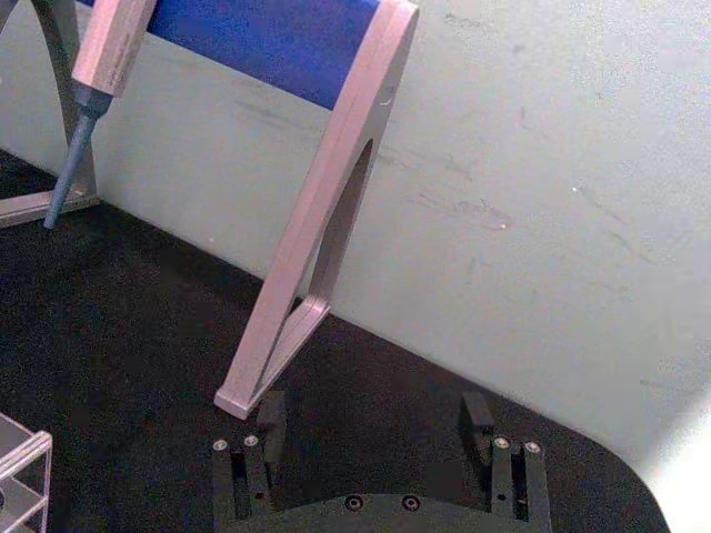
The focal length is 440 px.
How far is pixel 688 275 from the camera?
357 millimetres

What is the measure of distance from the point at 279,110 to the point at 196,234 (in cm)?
16.9

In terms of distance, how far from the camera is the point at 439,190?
15.27 inches

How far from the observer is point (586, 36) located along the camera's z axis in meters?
0.320

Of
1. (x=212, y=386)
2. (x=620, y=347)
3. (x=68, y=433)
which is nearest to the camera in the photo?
(x=68, y=433)

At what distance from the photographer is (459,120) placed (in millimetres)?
365

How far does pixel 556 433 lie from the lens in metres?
0.410

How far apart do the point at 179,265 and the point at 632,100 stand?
16.41 inches

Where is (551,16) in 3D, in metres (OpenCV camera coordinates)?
(0.148, -0.187, 0.322)

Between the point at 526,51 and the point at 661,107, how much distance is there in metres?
0.108

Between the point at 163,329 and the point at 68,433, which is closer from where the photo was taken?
the point at 68,433

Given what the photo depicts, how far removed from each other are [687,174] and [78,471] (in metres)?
0.455

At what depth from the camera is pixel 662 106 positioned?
322 mm

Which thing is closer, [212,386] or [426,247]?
[212,386]

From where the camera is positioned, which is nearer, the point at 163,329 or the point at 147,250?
the point at 163,329

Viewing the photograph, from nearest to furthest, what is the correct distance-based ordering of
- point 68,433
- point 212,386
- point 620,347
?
point 68,433 → point 212,386 → point 620,347

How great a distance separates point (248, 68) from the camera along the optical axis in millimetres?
272

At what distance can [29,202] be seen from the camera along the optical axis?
1.353ft

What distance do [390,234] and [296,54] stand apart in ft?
0.632

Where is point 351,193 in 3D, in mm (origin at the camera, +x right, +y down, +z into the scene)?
(-1, -57, 344)

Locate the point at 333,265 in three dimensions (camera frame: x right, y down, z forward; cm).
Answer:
(-1.7, -0.1, 39.2)

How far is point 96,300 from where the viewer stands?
0.349m

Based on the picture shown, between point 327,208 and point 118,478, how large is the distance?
7.57 inches
